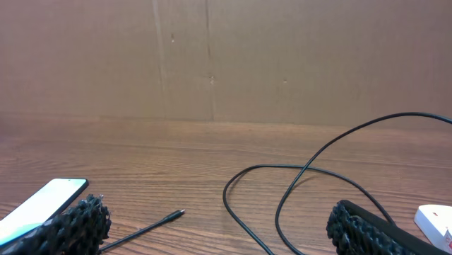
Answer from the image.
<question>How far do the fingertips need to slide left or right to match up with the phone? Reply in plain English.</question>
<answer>That's 28.6 cm left.</answer>
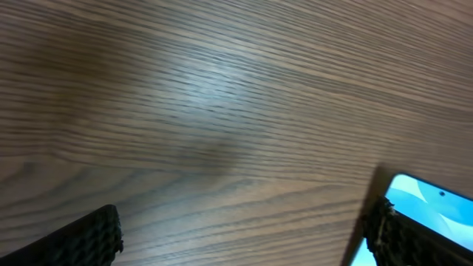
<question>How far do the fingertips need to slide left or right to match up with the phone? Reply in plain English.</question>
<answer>That's 18.2 cm right.</answer>
